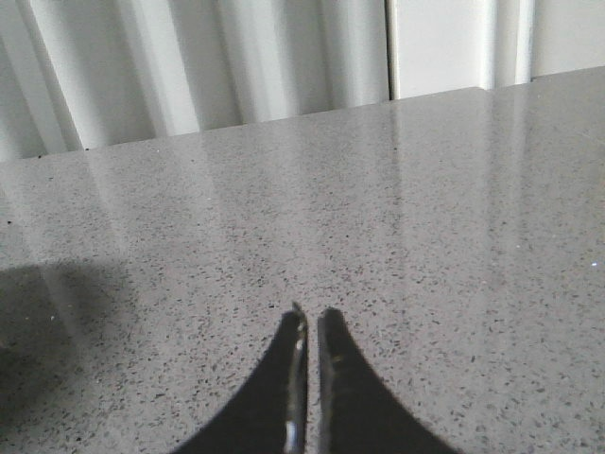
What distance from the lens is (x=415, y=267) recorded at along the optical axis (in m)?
0.277

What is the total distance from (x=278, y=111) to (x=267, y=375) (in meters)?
0.591

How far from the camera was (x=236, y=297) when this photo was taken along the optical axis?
0.903ft

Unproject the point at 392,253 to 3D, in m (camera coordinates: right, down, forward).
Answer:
(0.055, 0.023, 0.295)

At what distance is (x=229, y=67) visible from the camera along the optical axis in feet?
2.036

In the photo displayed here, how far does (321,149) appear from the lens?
50.2cm

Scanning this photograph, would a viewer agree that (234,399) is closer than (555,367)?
Yes

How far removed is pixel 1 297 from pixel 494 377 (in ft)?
1.011

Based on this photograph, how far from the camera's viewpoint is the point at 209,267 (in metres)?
0.311

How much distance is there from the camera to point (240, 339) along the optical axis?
241 millimetres

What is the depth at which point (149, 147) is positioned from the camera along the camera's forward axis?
607 millimetres

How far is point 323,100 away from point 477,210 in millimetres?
367

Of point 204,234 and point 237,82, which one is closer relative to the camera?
point 204,234

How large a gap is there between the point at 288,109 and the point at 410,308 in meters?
0.455

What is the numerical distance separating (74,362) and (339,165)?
289 mm

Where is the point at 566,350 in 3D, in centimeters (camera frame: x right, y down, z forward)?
(11.4, 5.8, 20.4)

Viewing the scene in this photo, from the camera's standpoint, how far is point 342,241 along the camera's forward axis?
0.317 metres

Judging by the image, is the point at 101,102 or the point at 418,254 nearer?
the point at 418,254

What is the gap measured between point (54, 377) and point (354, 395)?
215 millimetres

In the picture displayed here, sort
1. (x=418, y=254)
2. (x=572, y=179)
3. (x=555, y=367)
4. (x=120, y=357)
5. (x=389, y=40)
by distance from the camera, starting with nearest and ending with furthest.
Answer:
(x=555, y=367) → (x=120, y=357) → (x=418, y=254) → (x=572, y=179) → (x=389, y=40)

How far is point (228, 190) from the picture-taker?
0.432 m

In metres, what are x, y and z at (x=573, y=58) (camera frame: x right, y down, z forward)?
(0.363, -0.216, 0.635)

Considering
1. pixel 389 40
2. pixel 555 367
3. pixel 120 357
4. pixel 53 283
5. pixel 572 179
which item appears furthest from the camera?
pixel 389 40
